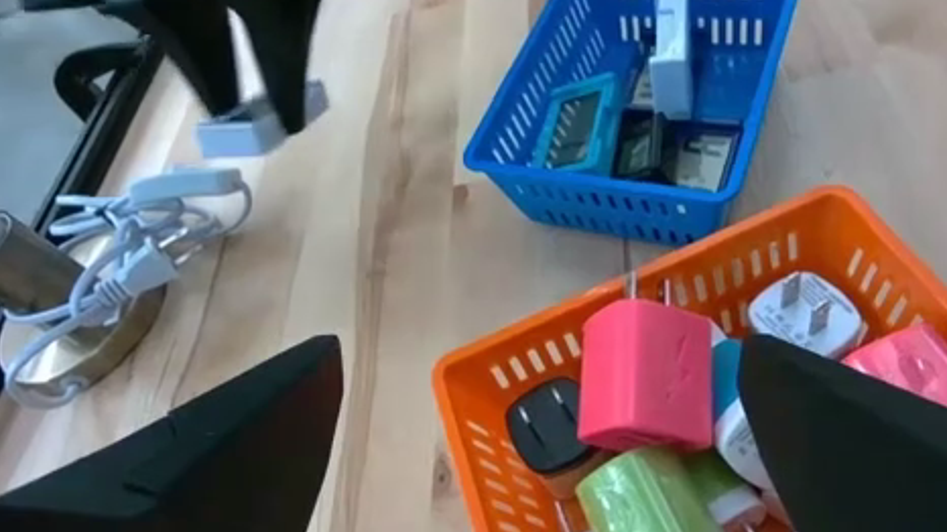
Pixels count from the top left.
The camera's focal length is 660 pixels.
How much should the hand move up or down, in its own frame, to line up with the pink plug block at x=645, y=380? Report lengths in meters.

down 0.043m

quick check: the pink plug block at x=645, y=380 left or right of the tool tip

right

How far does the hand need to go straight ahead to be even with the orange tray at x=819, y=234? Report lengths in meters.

around 0.112m

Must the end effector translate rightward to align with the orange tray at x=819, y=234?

yes

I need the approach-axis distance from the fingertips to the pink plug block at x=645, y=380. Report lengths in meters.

around 0.063m

